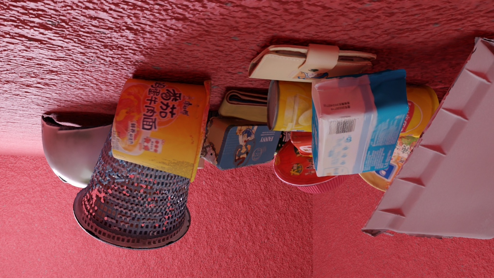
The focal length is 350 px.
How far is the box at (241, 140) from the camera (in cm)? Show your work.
Opposite edges: (203, 143), (278, 143)
True span ≈ 14.5 cm
Span in the image = 278 - 203 = 75 px
Distance from the camera = focal length * true span / span in the image = 350 * 14.5 / 75 = 67.7 cm
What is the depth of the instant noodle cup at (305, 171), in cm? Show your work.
Opposite edges: (278, 151), (336, 187)
True span ≈ 15.1 cm
Span in the image = sqrt((336 - 278)^2 + (187 - 151)^2) = 68 px
Distance from the camera = focal length * true span / span in the image = 350 * 15.1 / 68 = 77.7 cm
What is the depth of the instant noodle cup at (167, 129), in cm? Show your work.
Opposite edges: (190, 84), (190, 181)
True span ≈ 13.1 cm
Span in the image = 181 - 84 = 97 px
Distance from the camera = focal length * true span / span in the image = 350 * 13.1 / 97 = 47.3 cm
